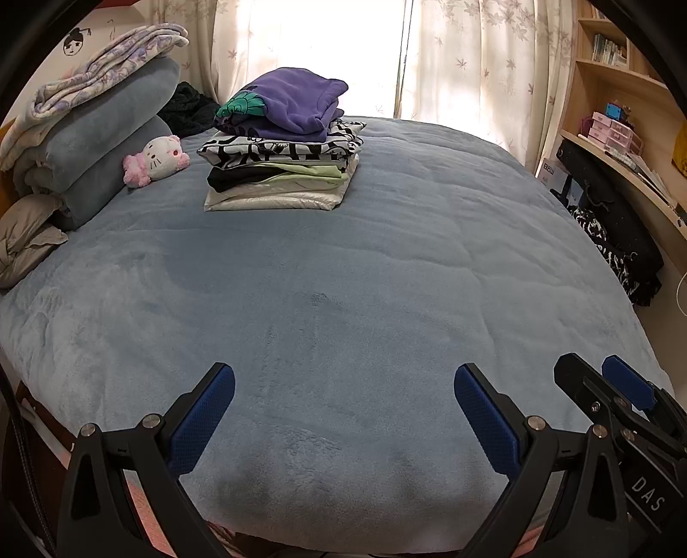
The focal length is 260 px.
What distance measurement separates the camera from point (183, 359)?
0.257 meters

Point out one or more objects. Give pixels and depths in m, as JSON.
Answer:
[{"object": "bed", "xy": [344, 279], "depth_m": 0.363}]

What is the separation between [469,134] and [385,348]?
4.322 ft

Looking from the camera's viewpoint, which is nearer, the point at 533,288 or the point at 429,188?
the point at 533,288

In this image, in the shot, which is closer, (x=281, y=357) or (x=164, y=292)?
(x=281, y=357)

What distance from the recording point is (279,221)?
46.4cm

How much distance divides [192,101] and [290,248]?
1.246m

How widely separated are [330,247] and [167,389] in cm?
30.8

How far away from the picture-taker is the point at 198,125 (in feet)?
3.131

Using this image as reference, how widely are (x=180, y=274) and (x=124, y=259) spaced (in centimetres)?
16.8

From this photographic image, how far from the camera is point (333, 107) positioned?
483 millimetres

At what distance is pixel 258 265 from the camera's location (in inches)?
14.85

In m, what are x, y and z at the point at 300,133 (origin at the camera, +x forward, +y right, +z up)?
(0.427, -0.077, 0.294)

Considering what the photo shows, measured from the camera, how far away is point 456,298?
350 mm

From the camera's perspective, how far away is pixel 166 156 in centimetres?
59.5

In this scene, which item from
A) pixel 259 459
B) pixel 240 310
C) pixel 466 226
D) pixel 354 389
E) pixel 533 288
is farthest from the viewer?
pixel 466 226

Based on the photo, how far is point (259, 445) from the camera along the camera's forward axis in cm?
20.5

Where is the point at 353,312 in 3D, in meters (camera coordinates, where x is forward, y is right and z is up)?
(0.325, 0.014, -0.027)
